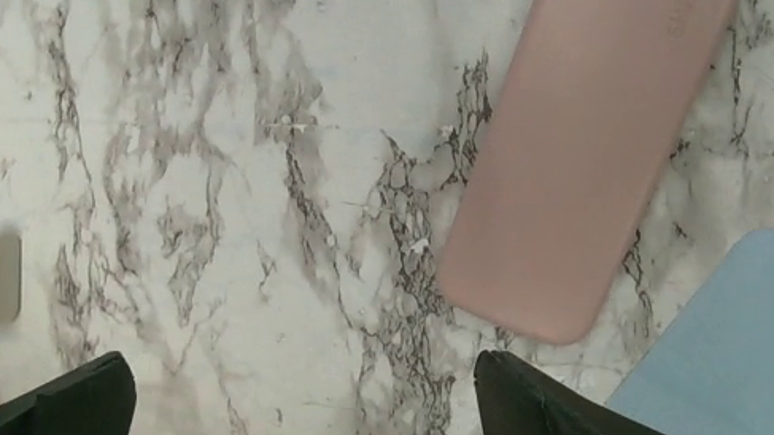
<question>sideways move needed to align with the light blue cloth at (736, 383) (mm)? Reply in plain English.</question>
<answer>The off-center distance of the light blue cloth at (736, 383) from the gripper centerline is 178 mm right.</answer>
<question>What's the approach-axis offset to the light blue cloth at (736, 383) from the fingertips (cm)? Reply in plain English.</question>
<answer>Projected onto the approach axis, the distance from the fingertips to the light blue cloth at (736, 383) comes to 5.4 cm.</answer>
